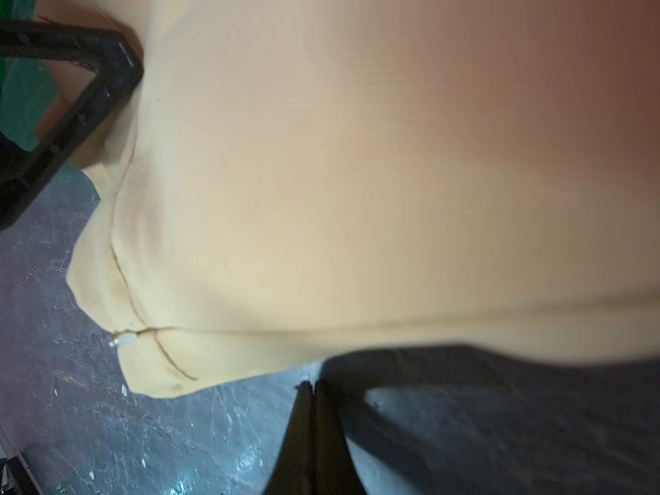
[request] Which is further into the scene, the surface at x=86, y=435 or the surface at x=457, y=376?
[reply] surface at x=86, y=435
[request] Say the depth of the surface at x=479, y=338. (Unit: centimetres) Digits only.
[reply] 7
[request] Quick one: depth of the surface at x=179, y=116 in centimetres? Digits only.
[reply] 9
